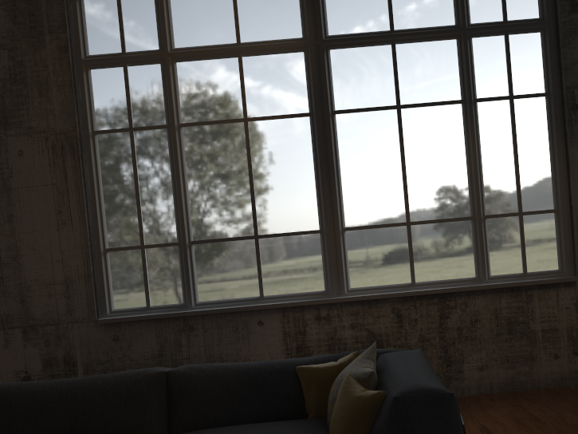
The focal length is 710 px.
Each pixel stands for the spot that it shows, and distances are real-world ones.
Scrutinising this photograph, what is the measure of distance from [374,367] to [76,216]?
3.77 m

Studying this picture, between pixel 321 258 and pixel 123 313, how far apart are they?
71.7 inches

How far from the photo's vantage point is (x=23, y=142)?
6.35 m

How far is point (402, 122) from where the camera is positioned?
6.30m

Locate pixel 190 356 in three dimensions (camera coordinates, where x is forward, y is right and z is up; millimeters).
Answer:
(6220, -863, -1226)

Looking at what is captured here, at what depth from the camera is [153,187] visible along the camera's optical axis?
636 cm

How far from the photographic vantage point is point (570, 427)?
483 centimetres

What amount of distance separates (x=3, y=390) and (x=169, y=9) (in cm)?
377

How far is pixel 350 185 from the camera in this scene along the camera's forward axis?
6290 mm

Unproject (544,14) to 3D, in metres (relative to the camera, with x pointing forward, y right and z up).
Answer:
(6.26, 2.26, 1.79)

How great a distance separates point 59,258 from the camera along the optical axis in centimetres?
630

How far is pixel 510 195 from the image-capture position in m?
6.23

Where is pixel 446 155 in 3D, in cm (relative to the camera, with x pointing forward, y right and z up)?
(627, 141, 54)

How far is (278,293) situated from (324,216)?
2.61 ft

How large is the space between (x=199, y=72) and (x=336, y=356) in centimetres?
343

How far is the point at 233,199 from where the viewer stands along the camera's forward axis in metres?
6.33

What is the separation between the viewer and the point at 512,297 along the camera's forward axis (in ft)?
20.1

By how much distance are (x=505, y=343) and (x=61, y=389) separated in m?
3.88
